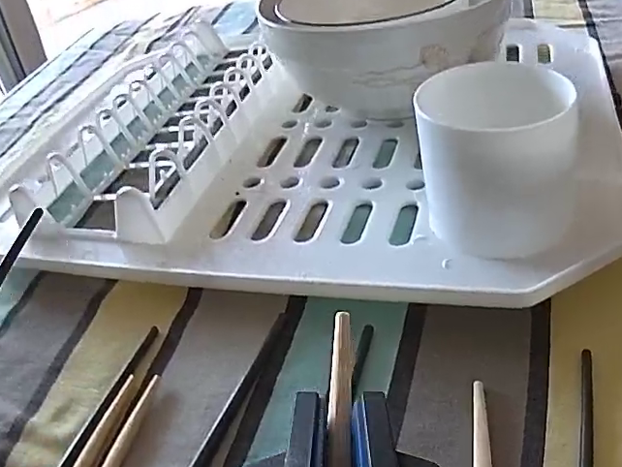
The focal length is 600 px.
From this vantage point, how far off is the white drying rack located at (193, 169) (inches)?
Answer:
12.5 inches.
Give your best guess for how wide the white cup located at (473, 177) is. Use inches.
Answer:
2.4 inches.
In terms of distance to the camera, which is greater: the white bowl located at (365, 68) or the white cup located at (473, 177)?
Answer:
The white bowl.
